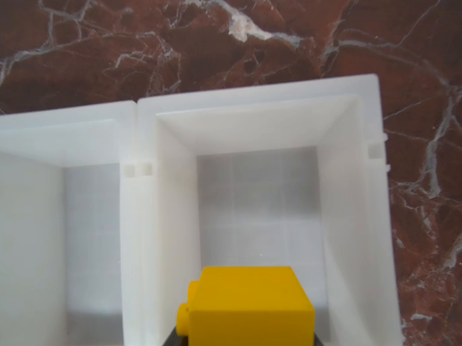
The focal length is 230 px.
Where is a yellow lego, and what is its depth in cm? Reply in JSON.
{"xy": [246, 315], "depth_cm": 6.6}
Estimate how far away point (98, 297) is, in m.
0.192
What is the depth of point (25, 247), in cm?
16.3
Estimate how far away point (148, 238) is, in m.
0.112
